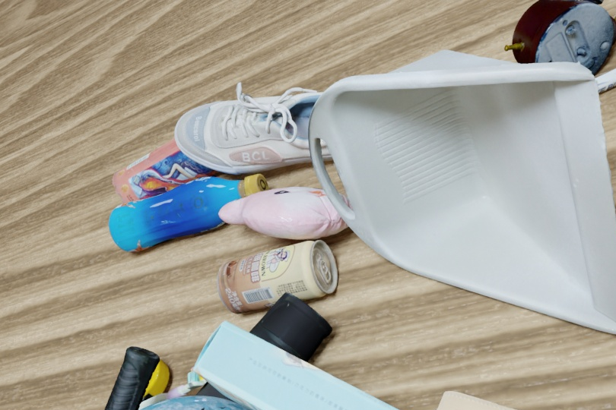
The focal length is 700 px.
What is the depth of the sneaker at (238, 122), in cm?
79.7
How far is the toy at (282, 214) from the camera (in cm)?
74.8
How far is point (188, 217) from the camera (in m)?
0.833
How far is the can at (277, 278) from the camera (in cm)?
72.0
